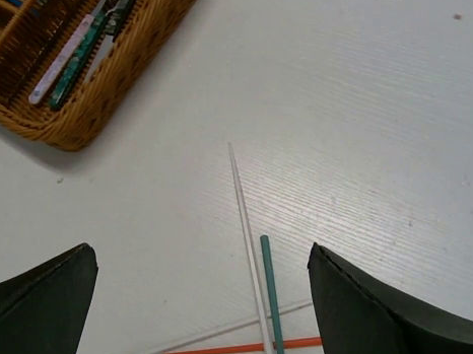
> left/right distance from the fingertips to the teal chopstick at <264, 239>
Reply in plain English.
I need to move sideways to line up with the teal chopstick at <264, 239>, and the move is 1.8 inches to the right.
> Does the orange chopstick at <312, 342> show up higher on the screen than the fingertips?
No.
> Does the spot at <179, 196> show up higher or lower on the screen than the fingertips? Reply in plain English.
In the photo, the spot at <179, 196> appears higher than the fingertips.
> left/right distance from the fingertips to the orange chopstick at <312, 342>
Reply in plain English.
I need to move sideways to line up with the orange chopstick at <312, 342>, and the move is 3.2 inches to the right.
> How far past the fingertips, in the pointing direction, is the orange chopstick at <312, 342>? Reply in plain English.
In the pointing direction, the distance still to close between the jaws and the orange chopstick at <312, 342> is 1.5 inches.
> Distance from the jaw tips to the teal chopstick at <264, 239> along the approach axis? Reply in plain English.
The forward offset of the teal chopstick at <264, 239> from the gripper's fingertips along the tool axis is 4.5 inches.
